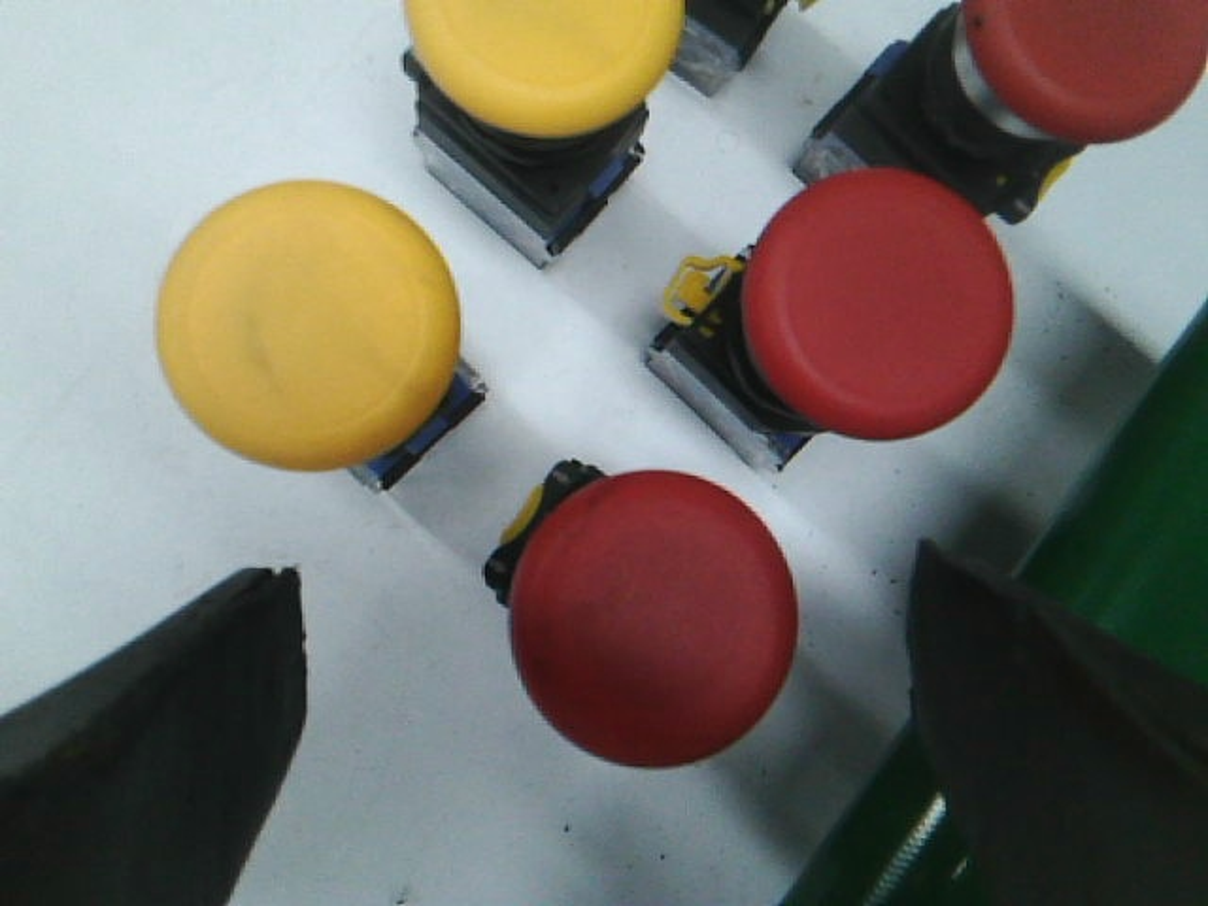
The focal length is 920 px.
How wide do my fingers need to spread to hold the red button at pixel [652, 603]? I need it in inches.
approx. 1.5 in
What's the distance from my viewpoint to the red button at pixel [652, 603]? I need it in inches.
approx. 4.7 in
